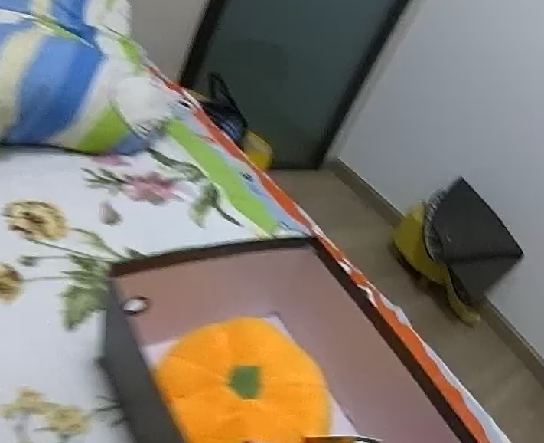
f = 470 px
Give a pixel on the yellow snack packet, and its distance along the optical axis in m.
The camera can't see the yellow snack packet from here.
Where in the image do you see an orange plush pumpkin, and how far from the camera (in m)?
[238, 388], 0.32 m
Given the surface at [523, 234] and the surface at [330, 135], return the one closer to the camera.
That would be the surface at [523, 234].
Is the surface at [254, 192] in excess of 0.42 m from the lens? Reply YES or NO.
YES.
